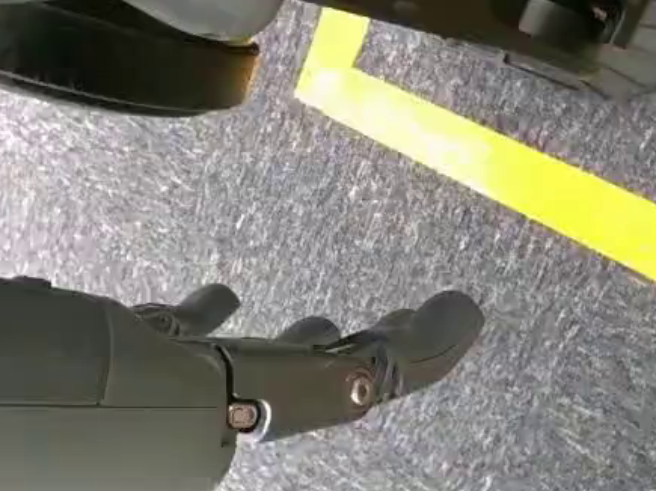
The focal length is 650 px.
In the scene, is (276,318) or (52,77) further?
(276,318)

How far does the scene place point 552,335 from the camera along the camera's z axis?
2.215ft

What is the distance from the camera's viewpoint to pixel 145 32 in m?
0.156

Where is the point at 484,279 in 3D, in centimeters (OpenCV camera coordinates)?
(16.6, 3.5, 70.4)

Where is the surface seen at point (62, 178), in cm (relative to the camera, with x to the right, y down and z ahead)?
(-44.8, -11.4, 107.8)

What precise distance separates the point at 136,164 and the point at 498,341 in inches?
23.05

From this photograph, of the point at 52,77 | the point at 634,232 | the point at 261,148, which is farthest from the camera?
the point at 261,148

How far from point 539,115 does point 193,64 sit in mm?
547

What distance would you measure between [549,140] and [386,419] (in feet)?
1.225

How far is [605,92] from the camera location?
0.603m

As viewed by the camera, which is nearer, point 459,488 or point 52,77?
point 52,77

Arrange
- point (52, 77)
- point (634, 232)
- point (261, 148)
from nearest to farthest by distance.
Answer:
1. point (52, 77)
2. point (634, 232)
3. point (261, 148)

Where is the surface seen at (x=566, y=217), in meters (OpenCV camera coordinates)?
(0.234, -0.028, 0.652)

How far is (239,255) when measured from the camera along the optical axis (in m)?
0.884

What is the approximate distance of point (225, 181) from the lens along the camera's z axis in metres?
0.882

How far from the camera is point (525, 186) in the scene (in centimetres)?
66.8

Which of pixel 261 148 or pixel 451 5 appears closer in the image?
pixel 451 5

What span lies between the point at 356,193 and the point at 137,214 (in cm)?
38.7

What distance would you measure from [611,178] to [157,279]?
642 millimetres

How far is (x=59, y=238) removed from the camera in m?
1.101

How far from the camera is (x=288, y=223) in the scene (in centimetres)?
83.2

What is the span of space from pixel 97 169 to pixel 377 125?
50.6 centimetres

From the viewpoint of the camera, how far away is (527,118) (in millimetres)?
660
